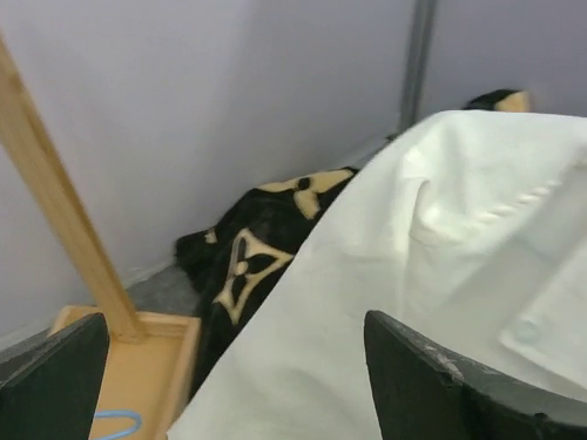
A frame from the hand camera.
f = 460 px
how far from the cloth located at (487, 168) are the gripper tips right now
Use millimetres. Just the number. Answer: 132
